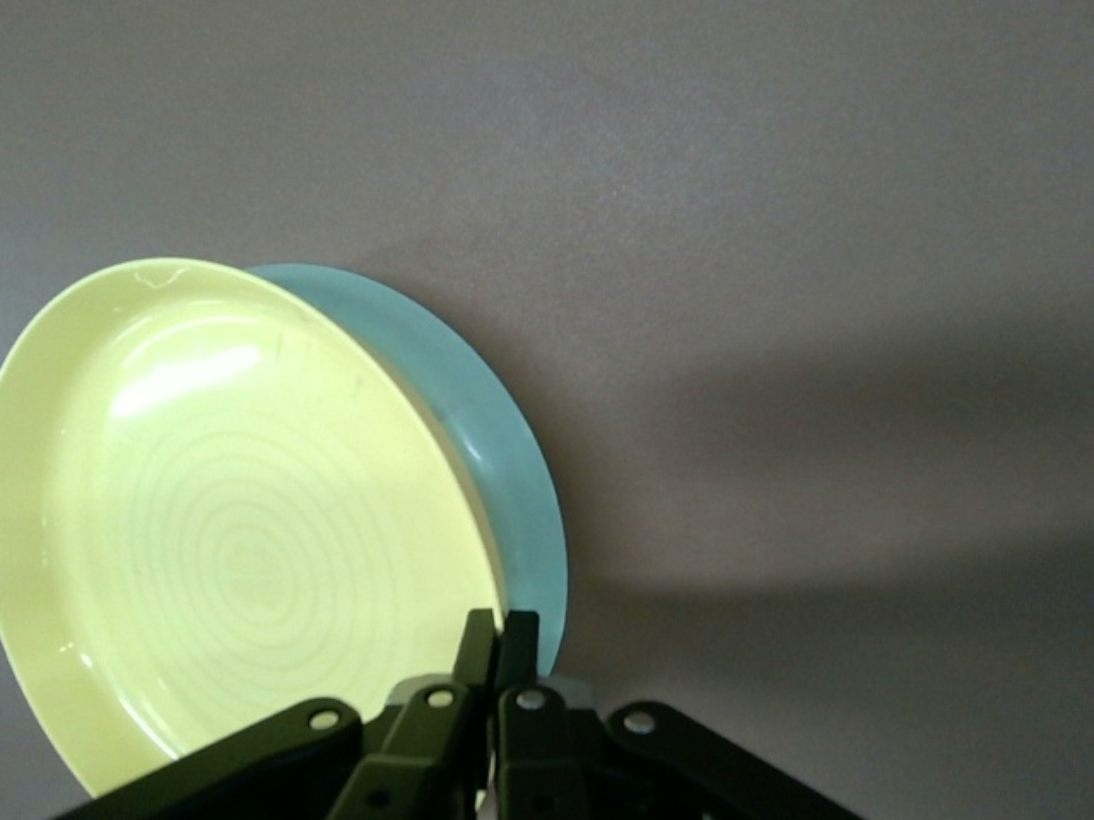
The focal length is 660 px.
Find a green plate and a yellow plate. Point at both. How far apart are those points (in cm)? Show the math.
Green plate: at (505, 453), depth ≈ 18.1 cm
Yellow plate: at (238, 530), depth ≈ 19.9 cm
Difference across the image ≈ 8.6 cm
Depth difference = 19.9 - 18.1 = 1.8 cm
Distance = √(difference across the image² + depth difference²) = √(8.6² + 1.8²) = 8.8 cm
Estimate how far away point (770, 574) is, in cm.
16.8
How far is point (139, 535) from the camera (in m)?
0.212
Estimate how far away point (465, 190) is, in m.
0.179
